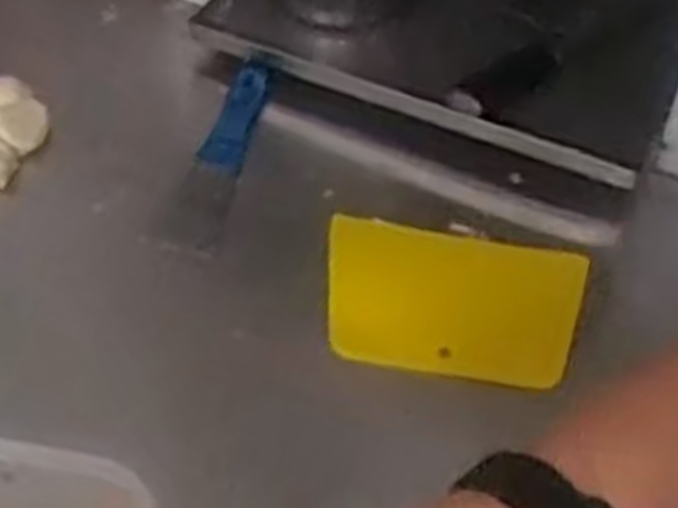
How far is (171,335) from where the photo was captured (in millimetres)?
680

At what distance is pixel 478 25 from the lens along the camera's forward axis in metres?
0.838

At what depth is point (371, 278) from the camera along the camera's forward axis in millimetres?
701

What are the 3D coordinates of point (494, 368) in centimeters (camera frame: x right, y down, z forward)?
(9.2, 6.7, 66.9)

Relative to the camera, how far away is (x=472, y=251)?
72.1 centimetres

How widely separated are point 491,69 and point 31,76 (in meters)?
0.356

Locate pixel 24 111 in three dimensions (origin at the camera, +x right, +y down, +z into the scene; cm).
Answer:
(-22.1, -10.0, 77.9)

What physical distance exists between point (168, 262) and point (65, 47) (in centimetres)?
23.9

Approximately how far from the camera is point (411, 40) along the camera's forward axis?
84.9 cm

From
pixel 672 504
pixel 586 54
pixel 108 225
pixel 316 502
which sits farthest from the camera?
pixel 586 54

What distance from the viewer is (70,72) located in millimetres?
836

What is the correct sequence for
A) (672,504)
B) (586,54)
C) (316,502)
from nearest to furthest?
(672,504) → (316,502) → (586,54)

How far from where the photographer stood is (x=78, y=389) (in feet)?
2.181

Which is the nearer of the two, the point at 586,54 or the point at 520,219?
the point at 520,219

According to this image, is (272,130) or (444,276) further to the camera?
(272,130)

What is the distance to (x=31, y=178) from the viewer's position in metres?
0.752

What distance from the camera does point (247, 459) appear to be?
650 millimetres

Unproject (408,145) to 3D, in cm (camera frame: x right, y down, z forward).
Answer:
(5.0, -7.8, 79.9)

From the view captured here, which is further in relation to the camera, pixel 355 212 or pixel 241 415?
pixel 355 212

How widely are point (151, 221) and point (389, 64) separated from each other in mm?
253

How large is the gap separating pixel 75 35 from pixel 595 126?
1.371 feet

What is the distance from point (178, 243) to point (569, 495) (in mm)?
417

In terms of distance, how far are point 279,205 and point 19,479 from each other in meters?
0.325
